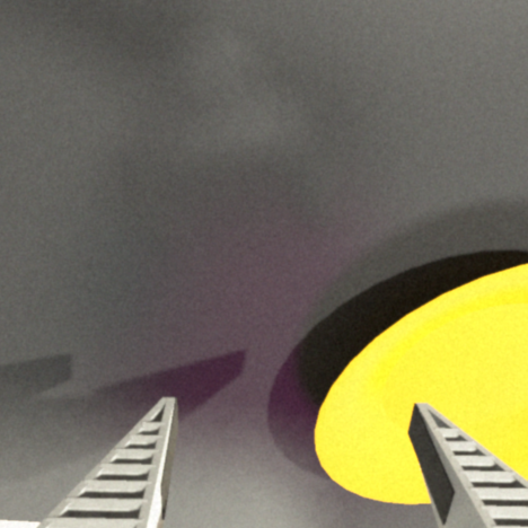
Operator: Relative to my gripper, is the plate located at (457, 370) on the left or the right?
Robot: Right
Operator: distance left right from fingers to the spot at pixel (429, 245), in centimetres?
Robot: 5 cm right
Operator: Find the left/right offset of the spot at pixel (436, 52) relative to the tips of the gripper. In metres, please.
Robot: 0.04 m right
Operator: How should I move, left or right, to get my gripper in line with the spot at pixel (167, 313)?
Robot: Left
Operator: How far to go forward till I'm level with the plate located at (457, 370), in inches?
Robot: 2 in
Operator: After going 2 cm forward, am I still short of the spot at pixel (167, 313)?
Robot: Yep
